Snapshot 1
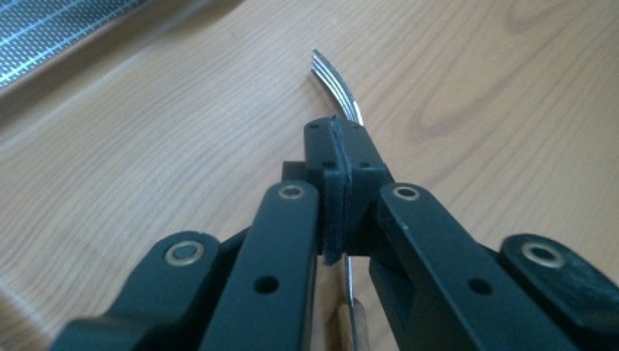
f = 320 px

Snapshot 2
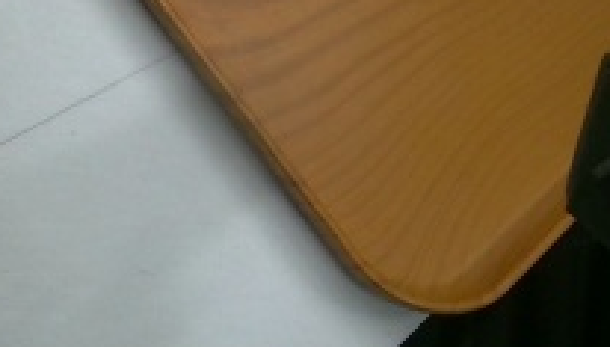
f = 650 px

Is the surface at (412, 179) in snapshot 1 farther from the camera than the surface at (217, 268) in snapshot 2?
no
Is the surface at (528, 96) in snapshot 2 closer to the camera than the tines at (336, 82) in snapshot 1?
no
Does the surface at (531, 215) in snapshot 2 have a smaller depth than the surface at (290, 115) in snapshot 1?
no
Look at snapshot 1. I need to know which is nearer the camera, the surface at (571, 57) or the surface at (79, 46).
the surface at (79, 46)
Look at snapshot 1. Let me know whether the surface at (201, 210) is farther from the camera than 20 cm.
no
